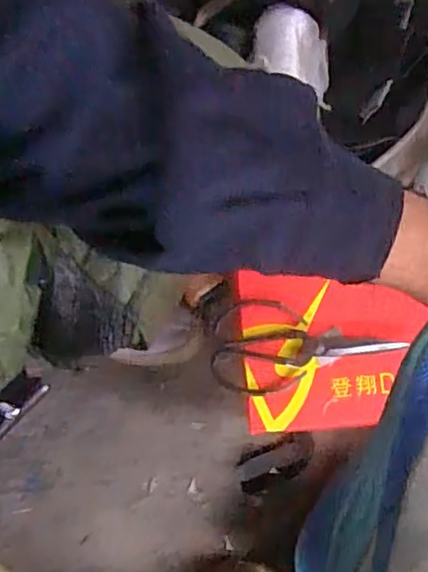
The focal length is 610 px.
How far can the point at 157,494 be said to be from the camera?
0.745 m

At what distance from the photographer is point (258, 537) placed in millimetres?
728

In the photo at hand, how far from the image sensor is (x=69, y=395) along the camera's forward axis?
760mm

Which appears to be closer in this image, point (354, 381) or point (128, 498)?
point (354, 381)

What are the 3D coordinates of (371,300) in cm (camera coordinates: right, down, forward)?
(16.3, 1.5, 61.5)

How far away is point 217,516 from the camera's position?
2.419ft

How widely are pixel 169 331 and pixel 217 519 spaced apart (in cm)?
23.1

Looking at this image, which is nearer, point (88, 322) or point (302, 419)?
point (88, 322)

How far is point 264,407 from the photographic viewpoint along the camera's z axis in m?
0.625

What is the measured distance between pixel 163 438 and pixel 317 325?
248 mm

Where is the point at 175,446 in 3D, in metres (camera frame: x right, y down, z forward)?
(-0.044, 0.193, 0.744)

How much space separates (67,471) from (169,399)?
0.480 ft

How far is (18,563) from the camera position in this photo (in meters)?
0.734

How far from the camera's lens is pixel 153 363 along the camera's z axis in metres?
0.746

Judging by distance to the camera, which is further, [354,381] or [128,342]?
[354,381]

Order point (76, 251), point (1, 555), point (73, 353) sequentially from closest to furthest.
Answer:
1. point (76, 251)
2. point (73, 353)
3. point (1, 555)

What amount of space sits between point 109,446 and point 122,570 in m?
0.141

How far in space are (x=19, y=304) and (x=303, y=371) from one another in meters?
0.314

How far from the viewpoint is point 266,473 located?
0.728 m

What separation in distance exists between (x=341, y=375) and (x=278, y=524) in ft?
0.730

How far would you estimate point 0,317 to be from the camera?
1.315 feet

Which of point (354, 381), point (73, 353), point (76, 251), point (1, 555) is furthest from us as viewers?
point (1, 555)

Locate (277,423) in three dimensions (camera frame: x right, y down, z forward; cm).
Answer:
(6.6, 14.0, 62.1)
